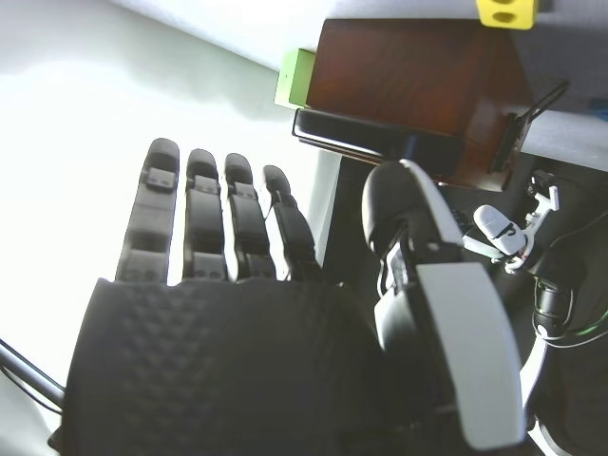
Query: Please tell me the depth of the point at (436, 117) as seen from the camera.
[A] 18.0 cm
[B] 34.1 cm
Result: A
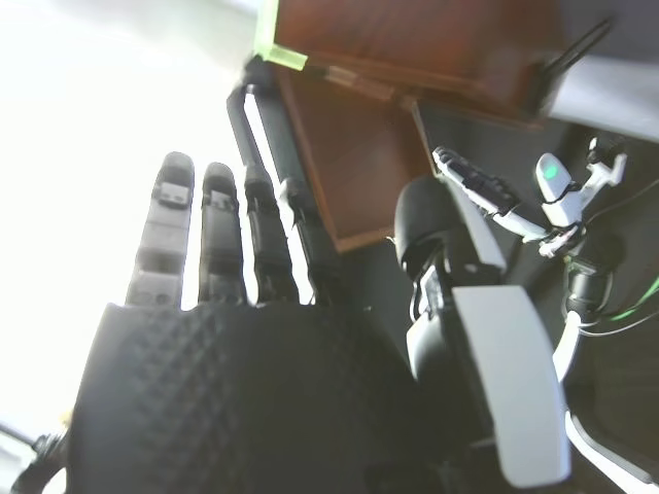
Query: Please tell me the depth of the point at (633, 245) as seen from the camera.
[A] 58.1 cm
[B] 26.9 cm
Result: A
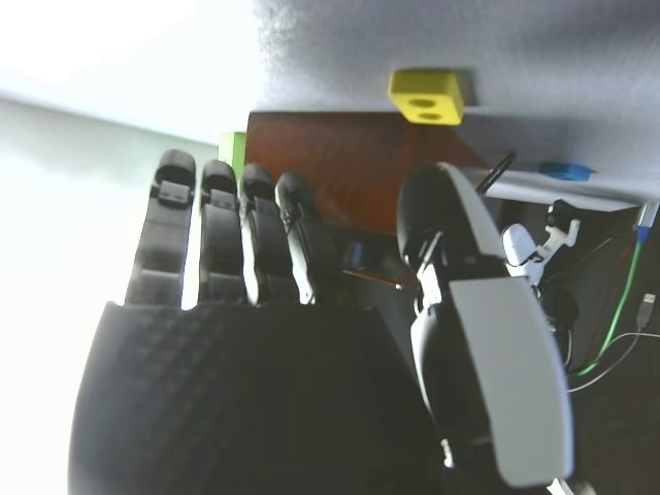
Query: Please tell me the depth of the point at (599, 344) as seen from the camera.
[A] 125.1 cm
[B] 256.2 cm
[C] 29.8 cm
[D] 61.1 cm
Result: D
